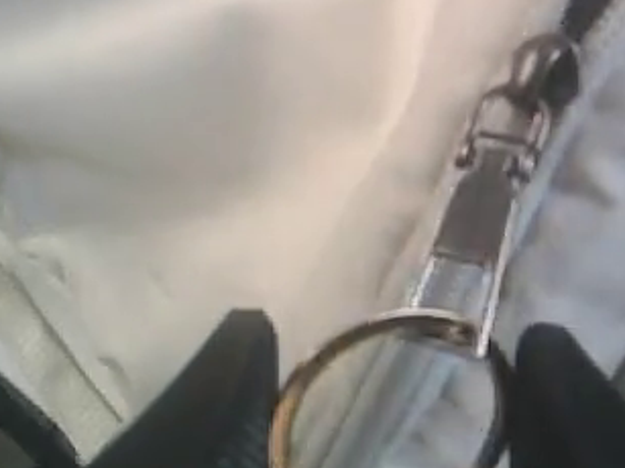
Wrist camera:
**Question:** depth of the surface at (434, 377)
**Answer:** 10.2 centimeters.

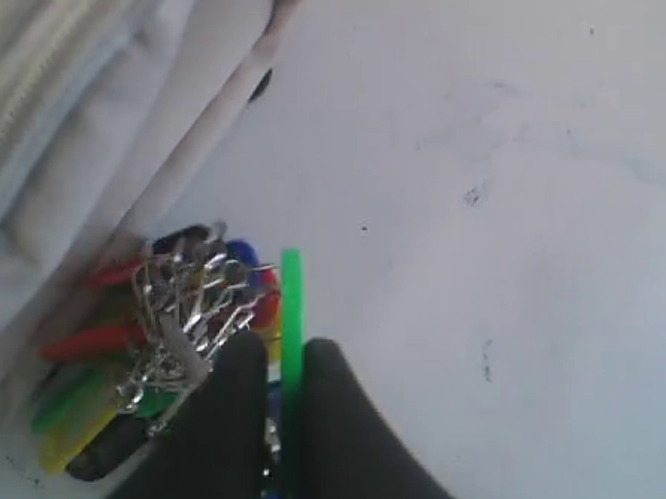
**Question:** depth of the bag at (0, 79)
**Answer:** 12.0 centimeters.

